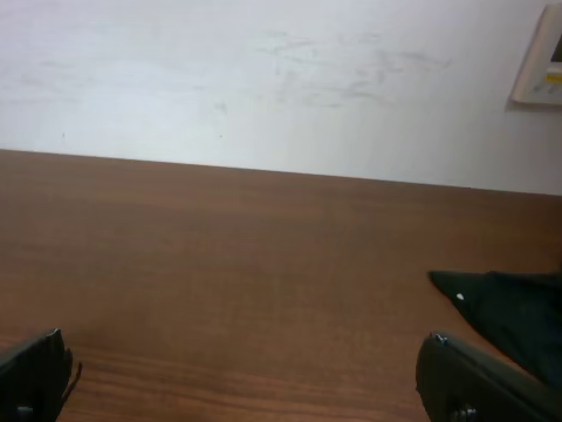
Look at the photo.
forward gripper travel left to the dark garment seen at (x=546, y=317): 205 mm
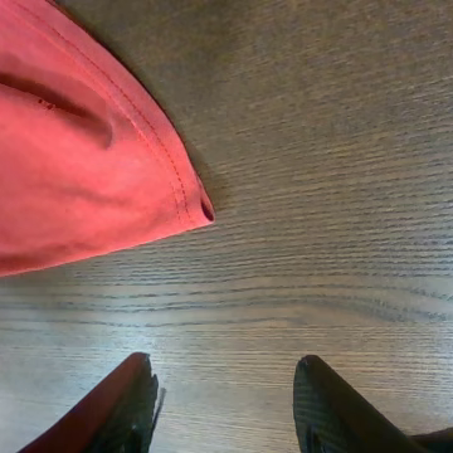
forward gripper travel left to the cloth seen at (x=9, y=169): 144 mm
